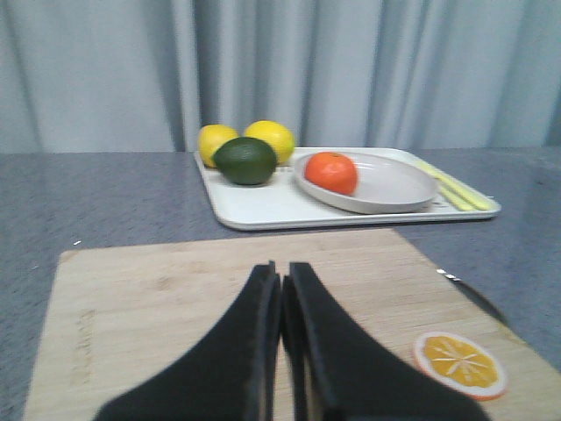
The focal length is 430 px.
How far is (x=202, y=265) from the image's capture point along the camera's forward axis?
0.370 m

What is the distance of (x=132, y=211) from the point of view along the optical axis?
0.484m

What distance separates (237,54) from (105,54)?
0.191m

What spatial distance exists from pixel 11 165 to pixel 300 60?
45.0 cm

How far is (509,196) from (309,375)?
0.669m

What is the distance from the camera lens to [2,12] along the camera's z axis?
0.533m

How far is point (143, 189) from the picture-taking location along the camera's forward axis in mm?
541

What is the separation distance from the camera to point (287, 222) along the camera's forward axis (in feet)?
1.534

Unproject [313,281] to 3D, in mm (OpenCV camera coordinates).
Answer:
(8, 22, 107)

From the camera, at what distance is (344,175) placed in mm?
528

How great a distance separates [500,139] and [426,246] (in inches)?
23.29

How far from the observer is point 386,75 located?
79.1cm

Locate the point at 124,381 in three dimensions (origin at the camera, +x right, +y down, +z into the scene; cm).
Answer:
(-9.1, 11.0, 25.1)

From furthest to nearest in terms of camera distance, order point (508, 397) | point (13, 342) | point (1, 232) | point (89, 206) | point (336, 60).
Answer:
point (336, 60), point (89, 206), point (1, 232), point (13, 342), point (508, 397)

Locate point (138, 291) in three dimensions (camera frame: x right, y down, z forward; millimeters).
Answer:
(-109, 76, 328)

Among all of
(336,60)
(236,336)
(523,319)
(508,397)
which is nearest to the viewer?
(236,336)

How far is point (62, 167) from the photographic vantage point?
582 millimetres

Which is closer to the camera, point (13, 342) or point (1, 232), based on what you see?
point (13, 342)

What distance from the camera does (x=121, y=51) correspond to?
0.601 meters

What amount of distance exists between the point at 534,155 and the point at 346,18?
490 millimetres

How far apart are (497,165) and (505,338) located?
550 mm

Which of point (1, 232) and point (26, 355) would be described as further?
point (1, 232)

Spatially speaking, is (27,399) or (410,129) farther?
(410,129)
